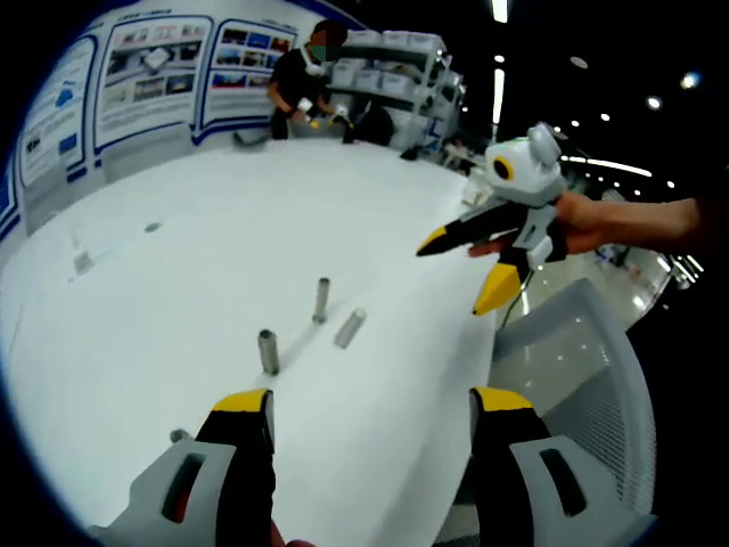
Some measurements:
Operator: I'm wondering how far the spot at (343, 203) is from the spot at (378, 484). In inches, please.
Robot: ~21.2 in
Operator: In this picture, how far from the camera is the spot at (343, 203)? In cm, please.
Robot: ~55.2 cm
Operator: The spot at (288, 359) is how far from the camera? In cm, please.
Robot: ~22.2 cm
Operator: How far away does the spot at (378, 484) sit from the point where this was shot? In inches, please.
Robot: ~5.7 in
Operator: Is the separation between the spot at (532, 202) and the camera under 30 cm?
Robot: yes
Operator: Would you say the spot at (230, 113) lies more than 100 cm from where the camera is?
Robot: yes
